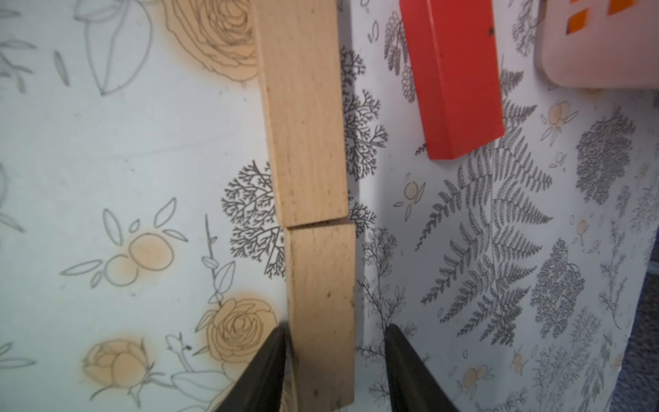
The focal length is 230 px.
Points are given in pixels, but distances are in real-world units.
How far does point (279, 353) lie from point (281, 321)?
15 millimetres

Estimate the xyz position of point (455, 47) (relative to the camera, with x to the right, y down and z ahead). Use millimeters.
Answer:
(46, -56, 87)

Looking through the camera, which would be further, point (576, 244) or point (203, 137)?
point (576, 244)

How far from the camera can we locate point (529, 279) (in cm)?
15.3

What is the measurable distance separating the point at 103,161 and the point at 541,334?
0.265m

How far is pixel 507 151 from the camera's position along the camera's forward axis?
0.127 m

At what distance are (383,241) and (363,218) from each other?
0.016 metres

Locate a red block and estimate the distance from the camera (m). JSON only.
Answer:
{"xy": [453, 78], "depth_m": 0.090}

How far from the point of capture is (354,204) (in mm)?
102

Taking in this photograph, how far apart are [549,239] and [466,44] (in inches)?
5.38

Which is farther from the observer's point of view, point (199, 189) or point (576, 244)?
point (576, 244)

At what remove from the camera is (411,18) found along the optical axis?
3.43 inches

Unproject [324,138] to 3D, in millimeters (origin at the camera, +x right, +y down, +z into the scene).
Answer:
(-3, -21, 77)

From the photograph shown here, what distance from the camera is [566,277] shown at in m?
0.167

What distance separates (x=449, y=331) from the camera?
0.136m

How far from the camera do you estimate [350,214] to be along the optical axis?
0.102 metres

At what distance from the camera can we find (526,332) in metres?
0.162

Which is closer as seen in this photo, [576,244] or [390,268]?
[390,268]
